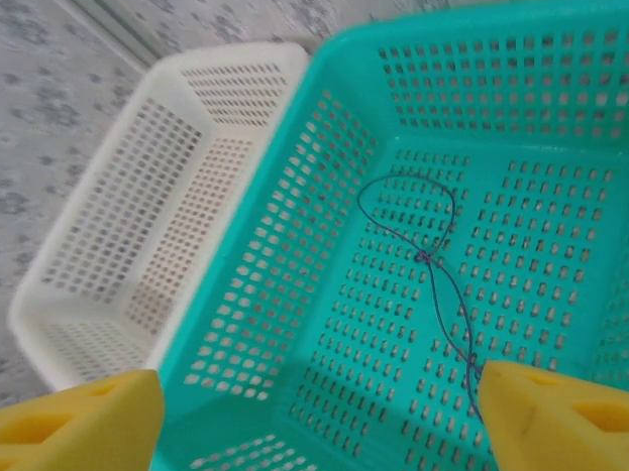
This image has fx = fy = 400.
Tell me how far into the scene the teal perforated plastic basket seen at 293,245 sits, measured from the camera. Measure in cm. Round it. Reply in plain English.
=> The estimated depth of the teal perforated plastic basket seen at 293,245 from the camera is 32 centimetres.
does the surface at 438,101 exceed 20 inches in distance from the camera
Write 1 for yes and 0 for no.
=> 0
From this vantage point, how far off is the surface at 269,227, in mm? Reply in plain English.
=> The range from the camera to the surface at 269,227 is 304 millimetres.
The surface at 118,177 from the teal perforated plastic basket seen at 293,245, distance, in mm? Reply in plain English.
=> The distance separating the surface at 118,177 and the teal perforated plastic basket seen at 293,245 is roughly 275 millimetres.
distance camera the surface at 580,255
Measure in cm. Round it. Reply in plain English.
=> The camera sees the surface at 580,255 at a depth of 26 centimetres.
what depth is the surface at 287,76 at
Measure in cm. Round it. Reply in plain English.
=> Measured from the camera, the surface at 287,76 is 37 centimetres away.
